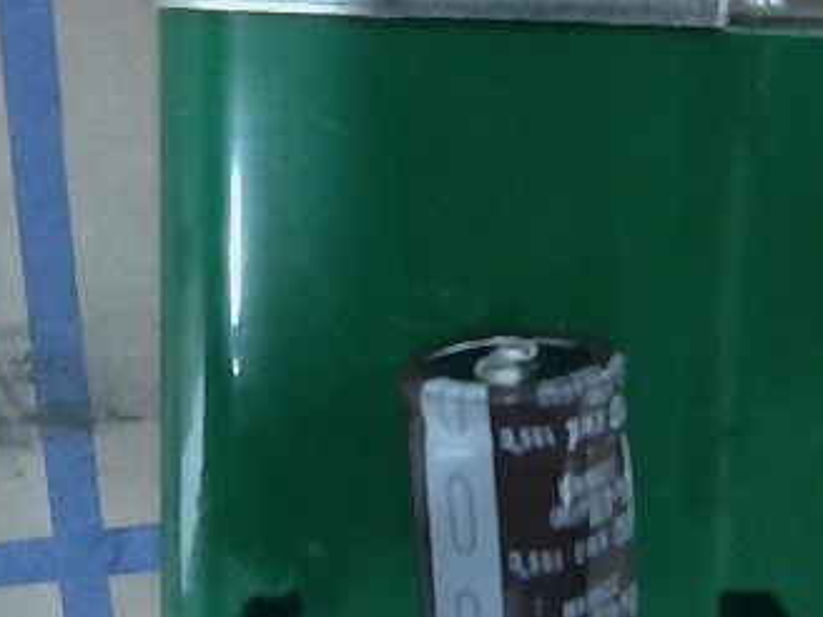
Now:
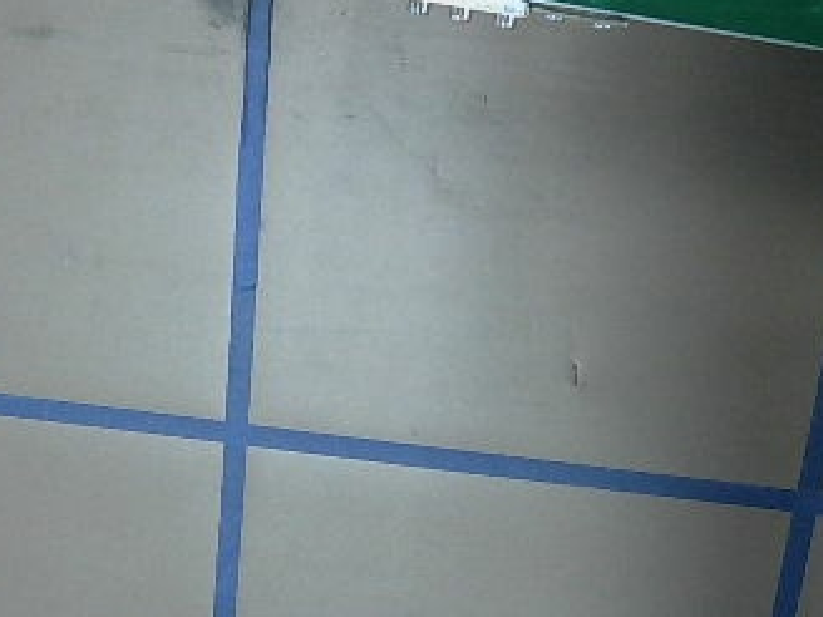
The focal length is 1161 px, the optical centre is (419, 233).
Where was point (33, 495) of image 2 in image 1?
out of view
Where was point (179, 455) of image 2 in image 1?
out of view
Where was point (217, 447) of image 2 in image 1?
out of view
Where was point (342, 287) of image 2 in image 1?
out of view
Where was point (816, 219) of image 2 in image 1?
out of view
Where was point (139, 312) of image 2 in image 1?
out of view
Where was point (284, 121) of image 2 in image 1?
out of view
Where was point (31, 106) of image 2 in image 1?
out of view
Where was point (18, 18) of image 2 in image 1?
out of view
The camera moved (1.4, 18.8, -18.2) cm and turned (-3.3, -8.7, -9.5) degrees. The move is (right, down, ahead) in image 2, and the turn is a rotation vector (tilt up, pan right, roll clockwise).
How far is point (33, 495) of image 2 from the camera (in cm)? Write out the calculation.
Same point in image 1: out of view, so can't triangulate
Depth ≈ 51.0 cm
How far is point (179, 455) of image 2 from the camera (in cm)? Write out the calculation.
Same point in image 1: out of view, so can't triangulate
Depth ≈ 50.0 cm
